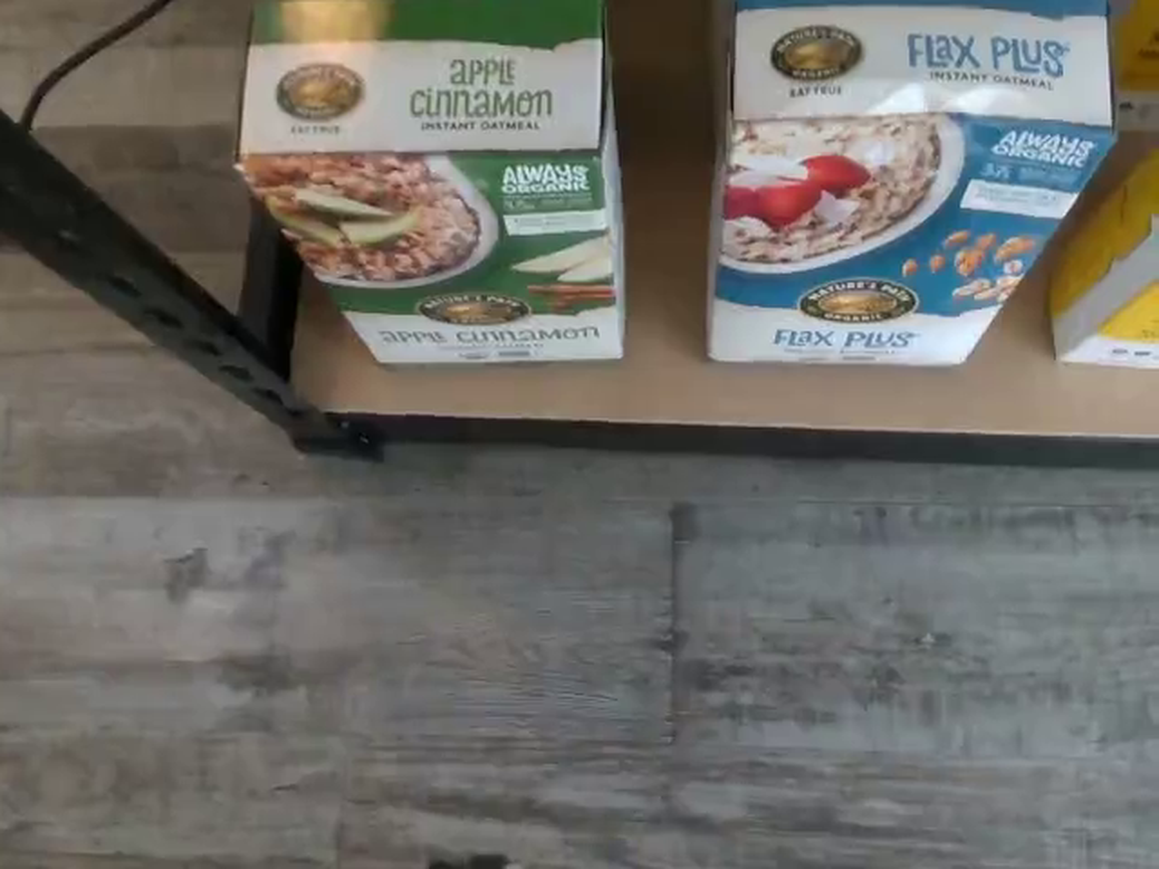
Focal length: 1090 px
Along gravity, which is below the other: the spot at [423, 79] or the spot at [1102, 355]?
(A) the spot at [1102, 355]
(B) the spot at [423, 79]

A

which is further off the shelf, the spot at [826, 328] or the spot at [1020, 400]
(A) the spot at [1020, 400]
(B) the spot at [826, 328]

B

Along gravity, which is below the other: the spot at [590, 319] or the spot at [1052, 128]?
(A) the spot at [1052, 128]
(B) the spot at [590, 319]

B

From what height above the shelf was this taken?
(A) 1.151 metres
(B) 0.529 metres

B

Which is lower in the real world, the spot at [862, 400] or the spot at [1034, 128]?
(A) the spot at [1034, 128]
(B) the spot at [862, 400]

B

